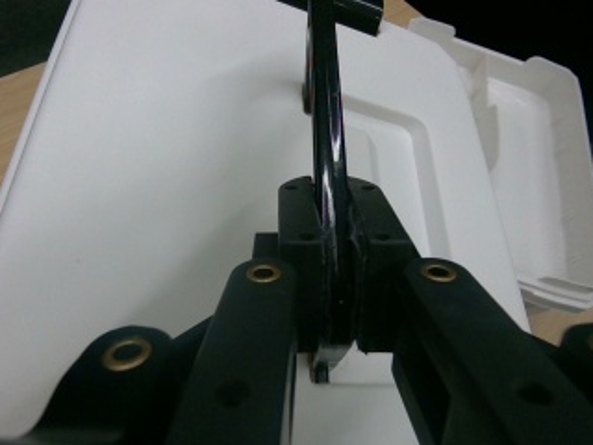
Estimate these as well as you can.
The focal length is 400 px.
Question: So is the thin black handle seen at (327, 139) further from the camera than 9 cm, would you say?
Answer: yes

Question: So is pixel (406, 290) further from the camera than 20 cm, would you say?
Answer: no

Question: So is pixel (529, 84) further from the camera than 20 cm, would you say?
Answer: yes

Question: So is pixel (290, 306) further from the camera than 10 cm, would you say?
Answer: no

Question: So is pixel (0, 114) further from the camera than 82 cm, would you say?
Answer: no

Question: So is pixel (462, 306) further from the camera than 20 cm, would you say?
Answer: no

